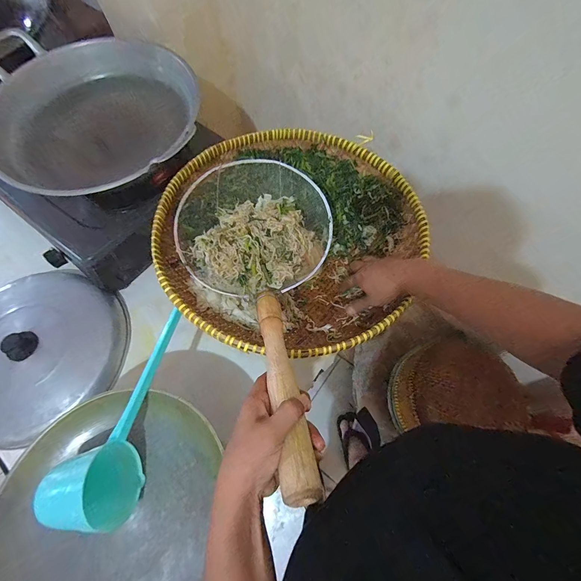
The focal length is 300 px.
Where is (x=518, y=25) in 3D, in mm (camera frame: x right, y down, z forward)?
(297, -345, 387)

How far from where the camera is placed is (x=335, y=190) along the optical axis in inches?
23.12

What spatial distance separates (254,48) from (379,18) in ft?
1.135

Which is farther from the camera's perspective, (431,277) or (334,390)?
(334,390)

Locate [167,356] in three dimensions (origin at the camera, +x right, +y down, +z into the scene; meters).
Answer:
(-0.252, 0.134, 0.605)

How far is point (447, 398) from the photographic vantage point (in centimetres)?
82.9

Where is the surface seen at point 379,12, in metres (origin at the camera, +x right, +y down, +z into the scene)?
(0.152, -0.478, 0.510)

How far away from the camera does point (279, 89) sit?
2.526ft

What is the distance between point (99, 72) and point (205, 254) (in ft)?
1.442

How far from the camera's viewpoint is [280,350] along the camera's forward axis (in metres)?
0.344

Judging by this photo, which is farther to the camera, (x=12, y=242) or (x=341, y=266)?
(x=12, y=242)

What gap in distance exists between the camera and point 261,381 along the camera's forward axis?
0.329 m

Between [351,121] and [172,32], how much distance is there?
1.487ft

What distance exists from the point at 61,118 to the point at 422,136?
0.705 m

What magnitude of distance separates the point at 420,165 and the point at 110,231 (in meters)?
0.678

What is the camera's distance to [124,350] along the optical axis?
0.620 m

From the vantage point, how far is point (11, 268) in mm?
749

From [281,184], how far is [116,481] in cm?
54.8

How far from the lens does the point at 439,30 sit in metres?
0.472

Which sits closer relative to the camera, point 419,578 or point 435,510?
point 419,578

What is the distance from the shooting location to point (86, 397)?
546 mm

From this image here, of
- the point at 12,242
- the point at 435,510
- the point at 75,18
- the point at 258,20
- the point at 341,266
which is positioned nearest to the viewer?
the point at 435,510

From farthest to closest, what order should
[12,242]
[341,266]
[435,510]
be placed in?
[12,242], [341,266], [435,510]
